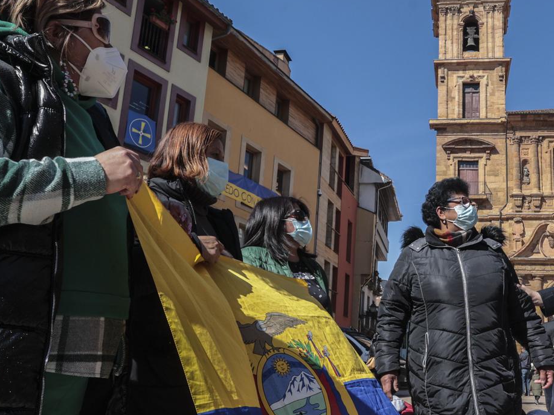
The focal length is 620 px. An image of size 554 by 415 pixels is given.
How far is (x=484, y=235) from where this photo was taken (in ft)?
10.9

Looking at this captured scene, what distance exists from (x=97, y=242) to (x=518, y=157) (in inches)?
1759

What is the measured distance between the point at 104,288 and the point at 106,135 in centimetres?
51

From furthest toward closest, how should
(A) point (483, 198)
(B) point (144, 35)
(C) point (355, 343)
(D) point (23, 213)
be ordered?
(A) point (483, 198)
(B) point (144, 35)
(C) point (355, 343)
(D) point (23, 213)

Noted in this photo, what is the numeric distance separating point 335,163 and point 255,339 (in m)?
27.2

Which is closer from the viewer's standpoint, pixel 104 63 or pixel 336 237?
pixel 104 63

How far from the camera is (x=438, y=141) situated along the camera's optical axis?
43.8 m

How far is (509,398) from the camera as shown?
2986mm

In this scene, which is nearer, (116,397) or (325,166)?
(116,397)

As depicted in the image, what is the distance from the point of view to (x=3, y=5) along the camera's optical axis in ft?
5.67

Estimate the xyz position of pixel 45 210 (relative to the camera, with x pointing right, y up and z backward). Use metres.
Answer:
(-0.46, -0.01, -1.36)

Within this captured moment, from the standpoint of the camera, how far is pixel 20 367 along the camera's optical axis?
52.8 inches

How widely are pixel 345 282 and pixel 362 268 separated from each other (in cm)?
302

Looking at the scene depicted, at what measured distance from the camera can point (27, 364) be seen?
1.35 meters

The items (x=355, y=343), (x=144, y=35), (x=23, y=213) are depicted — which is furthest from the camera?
(x=144, y=35)

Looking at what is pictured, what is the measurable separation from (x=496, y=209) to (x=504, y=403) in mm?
40745

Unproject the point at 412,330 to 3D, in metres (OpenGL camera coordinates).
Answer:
(0.74, -0.67, -3.32)

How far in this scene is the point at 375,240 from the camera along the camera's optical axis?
115ft

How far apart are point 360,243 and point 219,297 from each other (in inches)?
1248

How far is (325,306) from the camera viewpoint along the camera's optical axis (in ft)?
11.0

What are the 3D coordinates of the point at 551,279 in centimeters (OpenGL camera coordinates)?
(1763, -464, -3790)

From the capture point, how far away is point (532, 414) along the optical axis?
13.6ft

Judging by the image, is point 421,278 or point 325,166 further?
point 325,166
